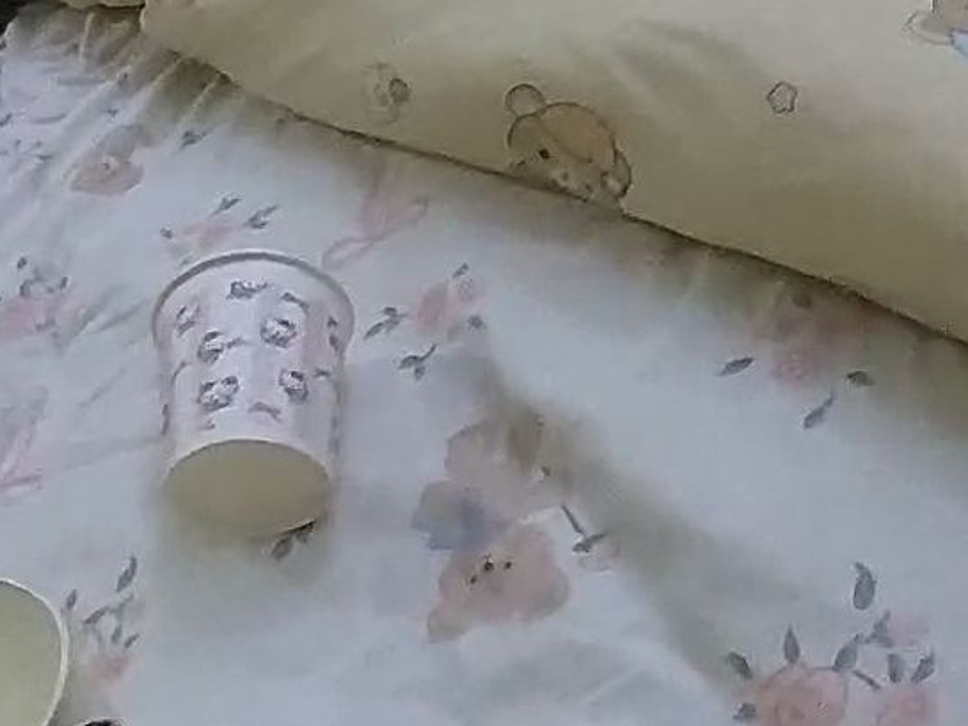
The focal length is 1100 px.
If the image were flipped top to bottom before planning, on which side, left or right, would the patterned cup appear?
left
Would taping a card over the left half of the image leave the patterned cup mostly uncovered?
no
